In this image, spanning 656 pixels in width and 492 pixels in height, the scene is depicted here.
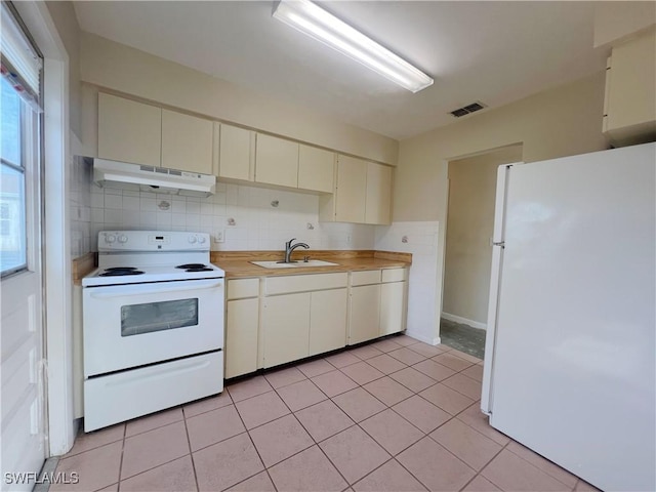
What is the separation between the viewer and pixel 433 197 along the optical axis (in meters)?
2.95

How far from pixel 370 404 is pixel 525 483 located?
88 centimetres

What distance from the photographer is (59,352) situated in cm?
135

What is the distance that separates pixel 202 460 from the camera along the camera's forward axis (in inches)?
53.8

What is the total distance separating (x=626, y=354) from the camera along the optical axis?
47.4 inches

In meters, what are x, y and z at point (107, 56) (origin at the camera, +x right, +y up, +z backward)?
(-1.40, 1.20, -1.69)

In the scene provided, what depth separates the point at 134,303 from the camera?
1.58 meters

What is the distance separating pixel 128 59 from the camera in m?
1.75

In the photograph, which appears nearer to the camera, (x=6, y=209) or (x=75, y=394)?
(x=6, y=209)

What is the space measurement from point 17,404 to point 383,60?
2.55 metres

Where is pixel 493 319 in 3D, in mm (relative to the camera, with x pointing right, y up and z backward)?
(1055, -467, -1701)

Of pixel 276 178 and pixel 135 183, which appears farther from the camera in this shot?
pixel 276 178

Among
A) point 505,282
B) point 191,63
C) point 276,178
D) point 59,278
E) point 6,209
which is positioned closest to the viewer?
point 6,209

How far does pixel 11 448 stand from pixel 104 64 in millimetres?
2044

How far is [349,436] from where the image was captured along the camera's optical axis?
61.9 inches

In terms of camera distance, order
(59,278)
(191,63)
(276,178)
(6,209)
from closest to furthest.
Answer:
(6,209), (59,278), (191,63), (276,178)

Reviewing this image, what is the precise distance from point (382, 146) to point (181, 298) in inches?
104

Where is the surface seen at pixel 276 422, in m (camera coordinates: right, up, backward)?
(-0.32, -1.10, -1.66)

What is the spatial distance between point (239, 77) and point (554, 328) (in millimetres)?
2653

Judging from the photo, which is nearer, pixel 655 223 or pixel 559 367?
pixel 655 223

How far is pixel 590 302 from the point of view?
130cm

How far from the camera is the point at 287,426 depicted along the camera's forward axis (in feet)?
5.33

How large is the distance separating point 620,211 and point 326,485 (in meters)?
1.86
